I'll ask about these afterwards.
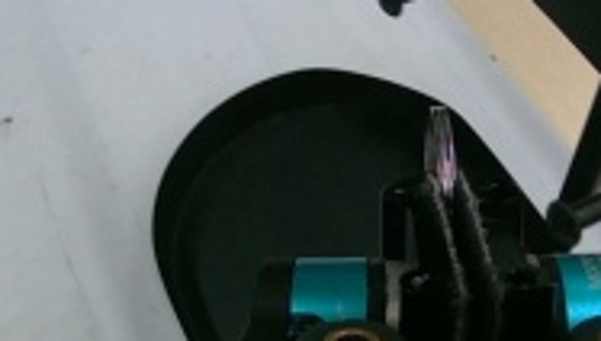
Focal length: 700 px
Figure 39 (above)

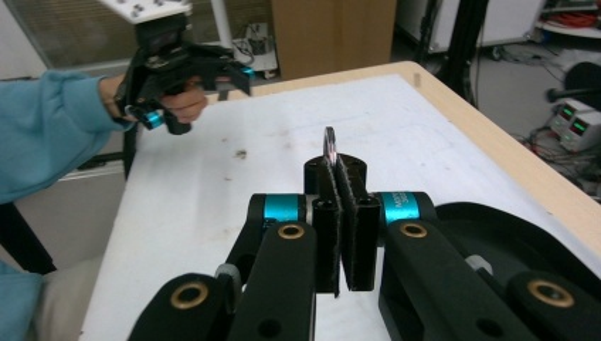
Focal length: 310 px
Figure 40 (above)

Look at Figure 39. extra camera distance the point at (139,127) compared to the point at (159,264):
6.9 cm.
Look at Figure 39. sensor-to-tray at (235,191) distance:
34.9 cm.
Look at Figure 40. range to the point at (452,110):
55.3 cm.
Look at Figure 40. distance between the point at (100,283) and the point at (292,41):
180.7 cm.
